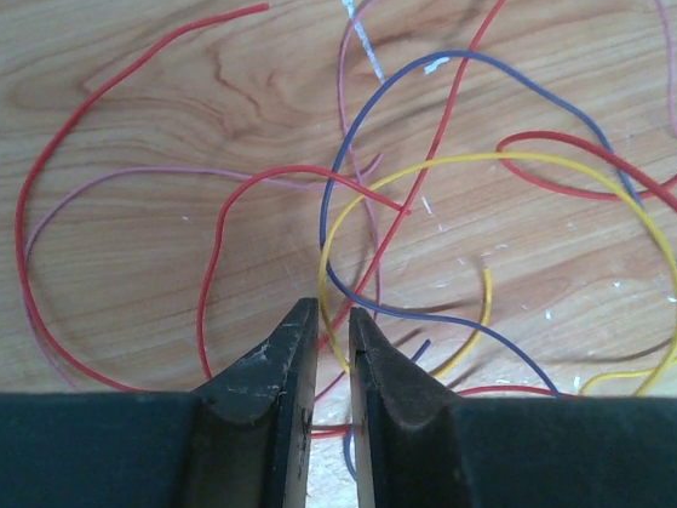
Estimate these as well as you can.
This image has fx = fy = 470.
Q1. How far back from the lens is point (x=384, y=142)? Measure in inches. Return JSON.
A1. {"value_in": 6}

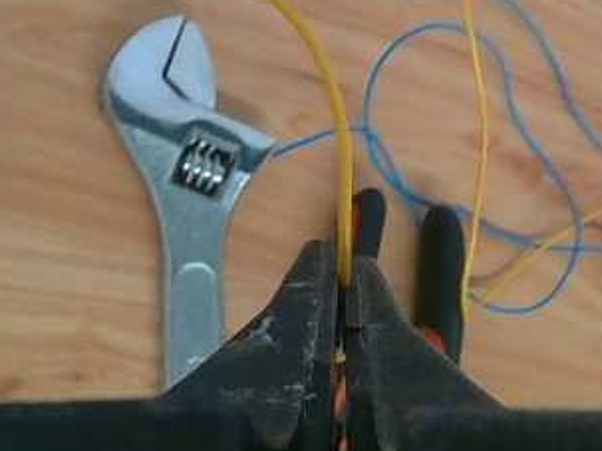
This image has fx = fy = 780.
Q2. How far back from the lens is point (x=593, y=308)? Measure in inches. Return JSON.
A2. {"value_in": 14}

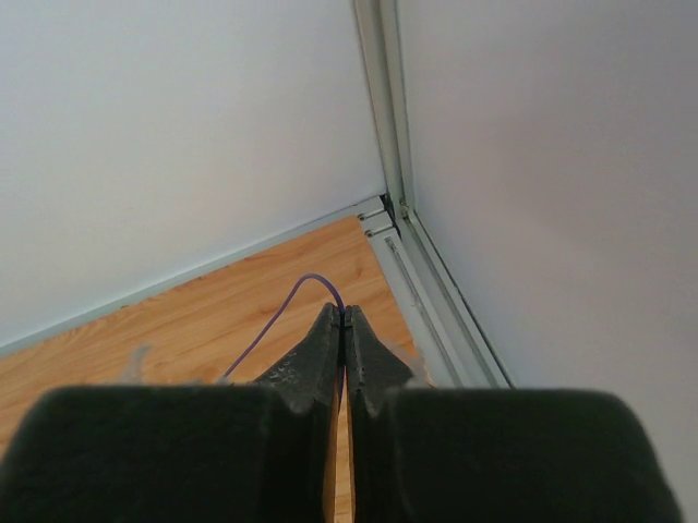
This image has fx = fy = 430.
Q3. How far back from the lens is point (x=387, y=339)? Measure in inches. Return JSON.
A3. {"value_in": 19}

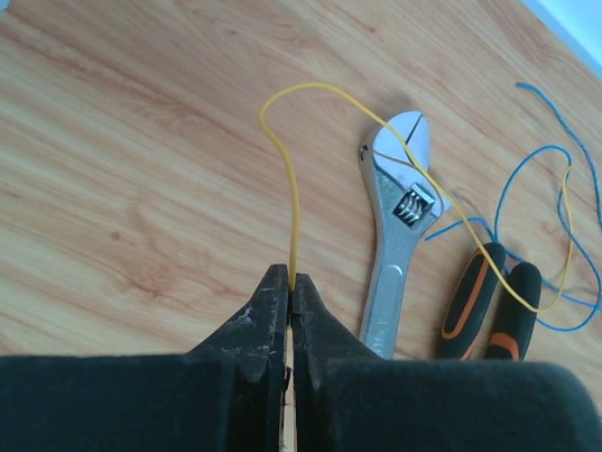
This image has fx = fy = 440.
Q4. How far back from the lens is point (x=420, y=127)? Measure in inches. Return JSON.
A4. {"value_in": 10}

